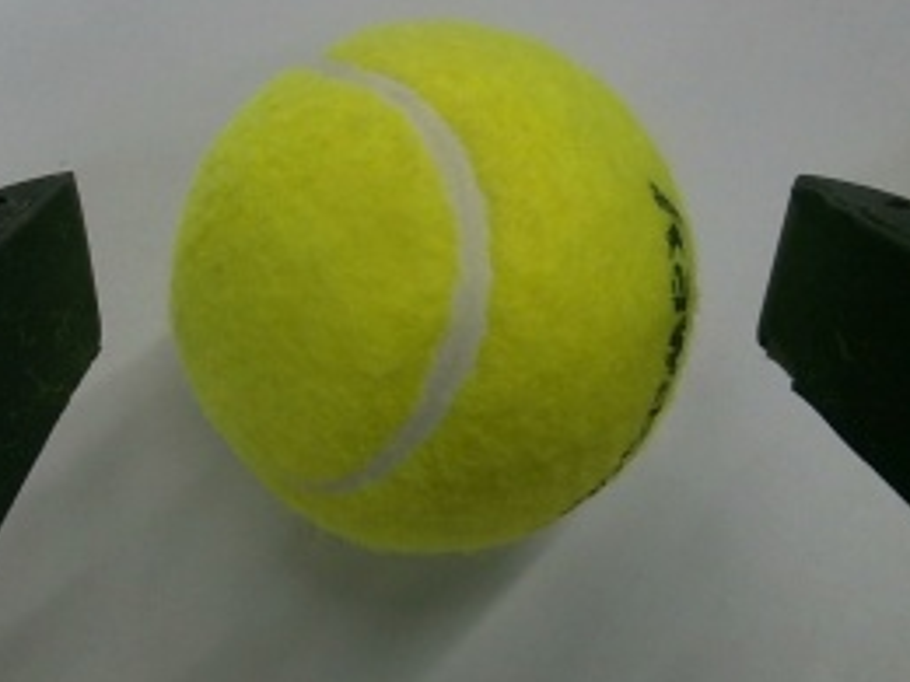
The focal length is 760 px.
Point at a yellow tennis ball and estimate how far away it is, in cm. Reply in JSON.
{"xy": [432, 285], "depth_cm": 6.9}
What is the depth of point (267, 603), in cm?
11.3
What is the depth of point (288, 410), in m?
0.08
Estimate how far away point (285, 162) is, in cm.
7.6
